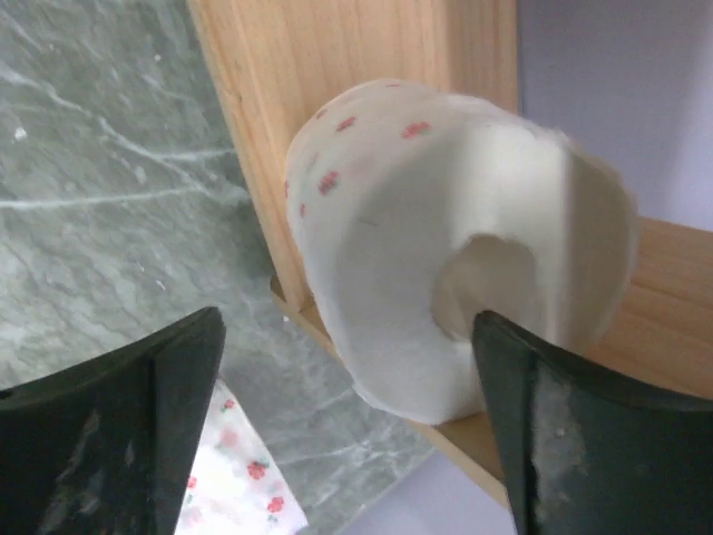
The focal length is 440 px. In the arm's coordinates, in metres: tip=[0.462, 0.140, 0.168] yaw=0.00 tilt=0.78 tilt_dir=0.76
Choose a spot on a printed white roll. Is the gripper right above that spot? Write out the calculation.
Printed white roll: at (439, 208)
Where the gripper would land: (355, 313)
Offset right in the image: about 0.019 m
Offset up in the image: about 0.037 m
Image right, in the arm's axes = (cos(yaw), sin(yaw)) = (cos(0.00), sin(0.00)) = (1.000, 0.000)
Image up, in the arm's axes = (-sin(yaw), cos(yaw)) = (0.000, 1.000)
Move = offset right * image right + offset up * image up = 0.019 * (1.000, 0.000) + 0.037 * (0.000, 1.000) = (0.019, 0.037) m
New position = tip + move = (0.462, 0.140) + (0.019, 0.037) = (0.481, 0.177) m
Distance to move = sqrt(0.019^2 + 0.037^2) = 0.042 m
Lined up (within 0.02 m)? 0.042 >= 0.02, so no
